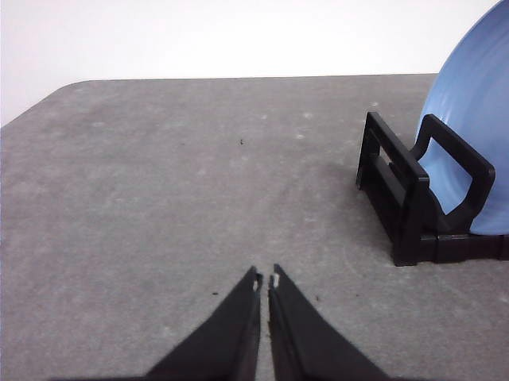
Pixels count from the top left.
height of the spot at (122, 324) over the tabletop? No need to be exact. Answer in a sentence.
Measured up from the tabletop, the spot at (122, 324) is at 0 cm.

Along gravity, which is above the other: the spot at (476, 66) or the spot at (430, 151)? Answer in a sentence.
Of the spot at (476, 66) and the spot at (430, 151), the spot at (476, 66) is higher.

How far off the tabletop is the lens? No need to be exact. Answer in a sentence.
The camera is 21 cm above the tabletop.

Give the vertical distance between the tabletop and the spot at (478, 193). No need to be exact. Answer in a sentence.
Relative to the tabletop, the height of the spot at (478, 193) is 6 cm.

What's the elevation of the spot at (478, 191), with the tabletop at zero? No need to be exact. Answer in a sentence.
Relative to the tabletop, the height of the spot at (478, 191) is 6 cm.

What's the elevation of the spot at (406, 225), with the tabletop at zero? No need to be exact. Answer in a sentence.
The spot at (406, 225) is 4 cm above the tabletop.

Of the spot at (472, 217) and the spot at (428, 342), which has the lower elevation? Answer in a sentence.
The one that's lower is the spot at (428, 342).

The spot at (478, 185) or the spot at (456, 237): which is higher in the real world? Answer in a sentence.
The one that's higher is the spot at (478, 185).

